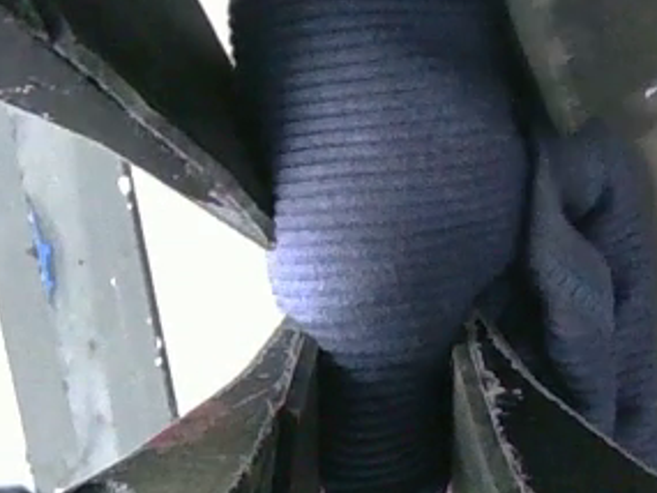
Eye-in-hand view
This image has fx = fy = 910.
Let me know how far beyond the surface at column 330, row 28 the surface at column 155, row 418 sits along the viewing direction.
0.164m
distance camera the surface at column 153, row 369
0.271m
Estimate how far from the lens the surface at column 141, row 434 is.
0.284m
From where this photo was taken, how far away is the surface at column 381, row 330?
0.116m
What distance separates the surface at column 160, row 420 from the surface at column 381, row 330?
0.172m
Now find how far the surface at column 330, row 28 is from the surface at column 155, row 418.
0.188m
